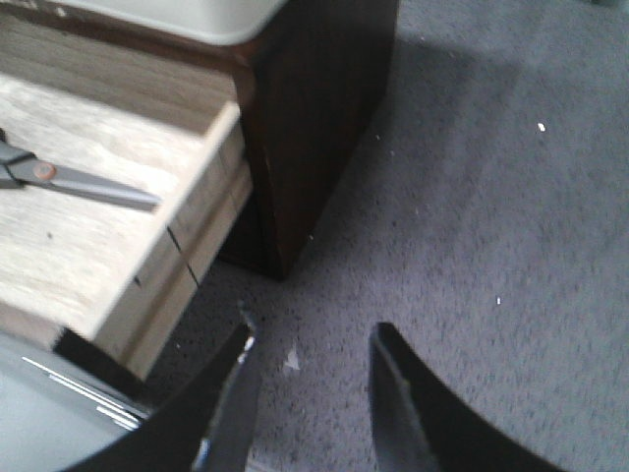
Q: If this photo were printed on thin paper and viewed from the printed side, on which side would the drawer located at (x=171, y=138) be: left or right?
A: left
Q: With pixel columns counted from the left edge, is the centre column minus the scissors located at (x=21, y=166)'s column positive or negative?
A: positive
